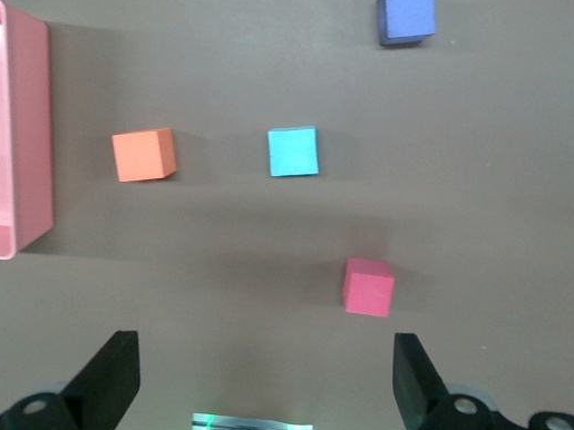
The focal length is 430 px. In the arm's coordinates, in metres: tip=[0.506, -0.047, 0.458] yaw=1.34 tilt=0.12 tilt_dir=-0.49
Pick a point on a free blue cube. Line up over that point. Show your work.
Free blue cube: at (293, 146)
Where the gripper would land: (297, 163)
Offset right in the image ≈ -0.004 m
Offset up in the image ≈ 0.023 m
Image right, in the arm's axes = (cos(yaw), sin(yaw)) = (cos(1.34), sin(1.34)) = (0.229, 0.973)
Image up, in the arm's axes = (-sin(yaw), cos(yaw)) = (-0.973, 0.229)
Move = offset right × image right + offset up × image up = -0.004 × (0.229, 0.973) + 0.023 × (-0.973, 0.229) = (-0.023, 0.001) m
New position = tip + move = (0.506, -0.047) + (-0.023, 0.001) = (0.483, -0.046) m
Length of the move = √((-0.023)² + 0.001²) = 0.023 m
Lined up already (within 0.02 m)? 0.023 ≥ 0.02, so no
